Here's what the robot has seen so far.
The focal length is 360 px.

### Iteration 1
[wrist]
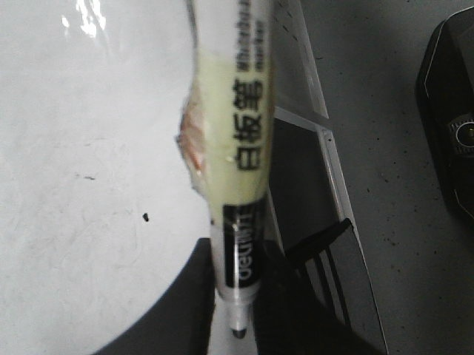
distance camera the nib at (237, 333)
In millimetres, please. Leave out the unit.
100


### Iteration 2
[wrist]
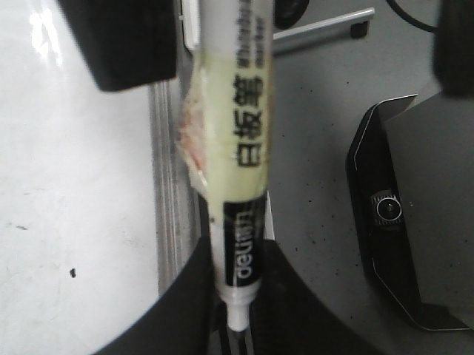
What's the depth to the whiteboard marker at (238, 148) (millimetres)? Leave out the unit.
76


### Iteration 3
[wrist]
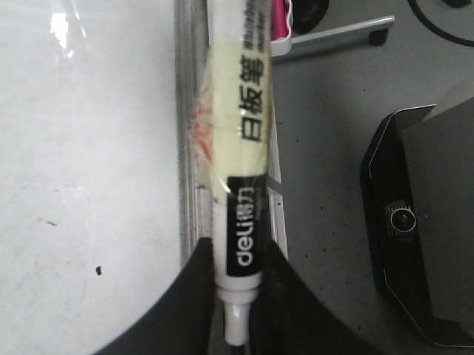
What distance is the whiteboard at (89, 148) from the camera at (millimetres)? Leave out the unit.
167

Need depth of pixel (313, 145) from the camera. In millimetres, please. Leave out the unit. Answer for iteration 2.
1026

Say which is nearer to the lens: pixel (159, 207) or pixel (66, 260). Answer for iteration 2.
pixel (66, 260)

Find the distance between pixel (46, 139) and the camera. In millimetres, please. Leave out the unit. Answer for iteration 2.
160

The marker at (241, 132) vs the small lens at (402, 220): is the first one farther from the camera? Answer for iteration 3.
No

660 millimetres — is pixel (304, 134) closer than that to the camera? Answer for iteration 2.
No

